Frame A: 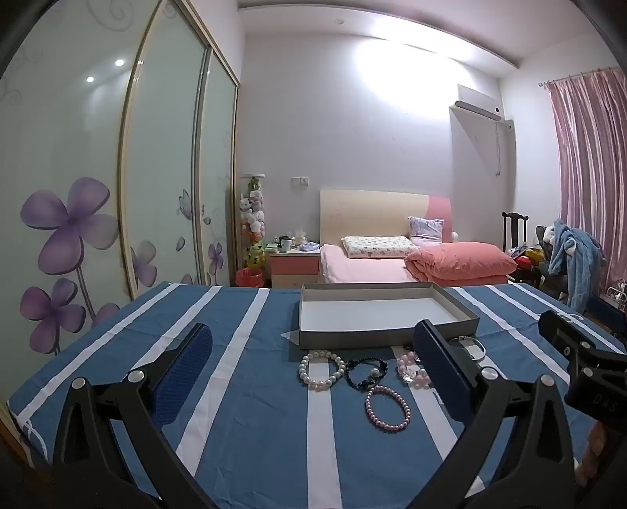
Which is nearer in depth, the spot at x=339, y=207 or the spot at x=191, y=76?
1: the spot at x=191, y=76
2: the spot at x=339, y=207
1
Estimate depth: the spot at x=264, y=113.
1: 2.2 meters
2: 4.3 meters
1
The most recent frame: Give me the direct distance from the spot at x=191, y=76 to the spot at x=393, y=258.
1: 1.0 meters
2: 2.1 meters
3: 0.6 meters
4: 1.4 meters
2
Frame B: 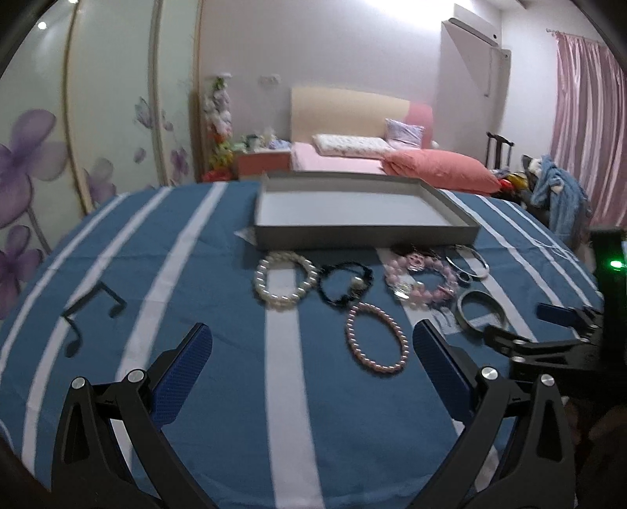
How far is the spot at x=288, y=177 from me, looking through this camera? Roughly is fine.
0.4 meters
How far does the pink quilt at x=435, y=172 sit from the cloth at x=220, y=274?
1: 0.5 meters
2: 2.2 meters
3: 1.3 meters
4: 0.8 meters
3
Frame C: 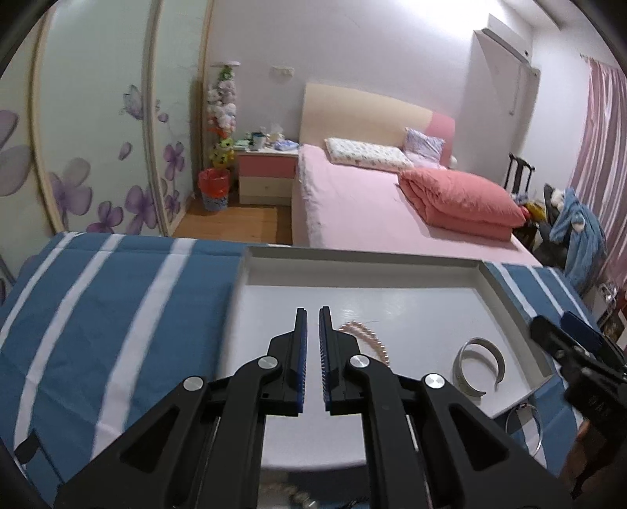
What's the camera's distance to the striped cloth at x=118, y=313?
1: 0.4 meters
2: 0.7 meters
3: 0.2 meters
3
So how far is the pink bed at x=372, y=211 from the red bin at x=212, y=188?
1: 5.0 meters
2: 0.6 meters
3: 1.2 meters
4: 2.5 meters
3
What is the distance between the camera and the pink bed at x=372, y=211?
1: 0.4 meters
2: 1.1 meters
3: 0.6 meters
2
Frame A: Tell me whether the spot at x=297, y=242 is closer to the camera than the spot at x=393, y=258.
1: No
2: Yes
1
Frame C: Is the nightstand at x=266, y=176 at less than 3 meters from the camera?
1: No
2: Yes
2
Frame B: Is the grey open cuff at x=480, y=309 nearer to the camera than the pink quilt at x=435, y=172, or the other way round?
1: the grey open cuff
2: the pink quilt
1
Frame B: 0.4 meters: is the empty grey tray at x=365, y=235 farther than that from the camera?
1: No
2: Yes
1
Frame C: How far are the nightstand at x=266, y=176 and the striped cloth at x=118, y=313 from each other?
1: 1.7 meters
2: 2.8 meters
1
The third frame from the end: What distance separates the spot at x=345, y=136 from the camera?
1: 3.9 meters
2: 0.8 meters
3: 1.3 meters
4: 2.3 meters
4
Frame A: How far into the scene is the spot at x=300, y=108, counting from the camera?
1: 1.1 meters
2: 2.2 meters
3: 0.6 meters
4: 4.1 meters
2
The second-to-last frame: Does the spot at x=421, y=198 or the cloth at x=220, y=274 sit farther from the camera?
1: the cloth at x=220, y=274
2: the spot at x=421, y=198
2
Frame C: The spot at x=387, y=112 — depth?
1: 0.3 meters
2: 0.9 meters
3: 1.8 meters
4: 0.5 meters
3
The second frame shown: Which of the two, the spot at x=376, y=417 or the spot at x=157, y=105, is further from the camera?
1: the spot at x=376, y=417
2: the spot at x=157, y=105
2
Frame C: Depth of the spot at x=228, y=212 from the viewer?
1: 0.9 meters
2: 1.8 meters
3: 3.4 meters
2
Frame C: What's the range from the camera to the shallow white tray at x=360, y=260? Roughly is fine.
0.3 meters
